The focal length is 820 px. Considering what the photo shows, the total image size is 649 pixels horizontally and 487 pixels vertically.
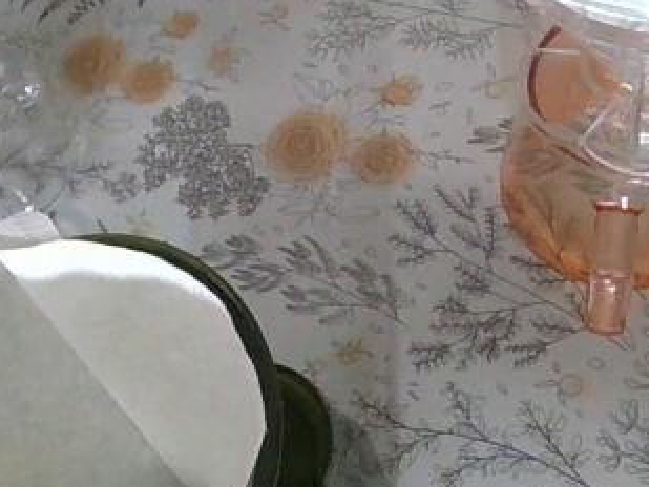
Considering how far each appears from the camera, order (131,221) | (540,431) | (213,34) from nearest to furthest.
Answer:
(540,431) < (131,221) < (213,34)

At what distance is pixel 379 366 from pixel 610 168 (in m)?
0.139

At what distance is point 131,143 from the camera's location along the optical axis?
44.3 centimetres

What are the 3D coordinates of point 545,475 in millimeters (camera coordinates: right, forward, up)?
(87, 323, -92)

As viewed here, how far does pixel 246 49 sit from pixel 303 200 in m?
0.102

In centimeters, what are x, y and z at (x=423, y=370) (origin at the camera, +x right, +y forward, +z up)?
(4.3, 35.3, -5.4)

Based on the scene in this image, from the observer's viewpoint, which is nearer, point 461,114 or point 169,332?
point 169,332

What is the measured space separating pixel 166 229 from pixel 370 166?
0.107m

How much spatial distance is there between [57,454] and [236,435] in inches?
2.63

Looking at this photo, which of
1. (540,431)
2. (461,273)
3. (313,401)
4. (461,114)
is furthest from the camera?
(461,114)

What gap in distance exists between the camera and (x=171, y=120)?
1.450 feet

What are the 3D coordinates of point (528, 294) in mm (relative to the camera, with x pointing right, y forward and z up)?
(89, 353, -22)

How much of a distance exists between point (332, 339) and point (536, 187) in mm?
113

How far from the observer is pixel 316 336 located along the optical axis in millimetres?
372

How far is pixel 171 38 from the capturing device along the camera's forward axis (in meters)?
0.466

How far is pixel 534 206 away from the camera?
0.355m

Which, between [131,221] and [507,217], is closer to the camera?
[507,217]

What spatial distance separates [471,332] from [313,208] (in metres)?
0.098

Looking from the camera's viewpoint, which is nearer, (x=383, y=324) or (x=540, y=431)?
(x=540, y=431)

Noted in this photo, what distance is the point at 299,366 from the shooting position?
14.51 inches

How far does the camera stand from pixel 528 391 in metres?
0.337

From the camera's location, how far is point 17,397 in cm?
22.4

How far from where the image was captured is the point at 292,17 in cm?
44.8
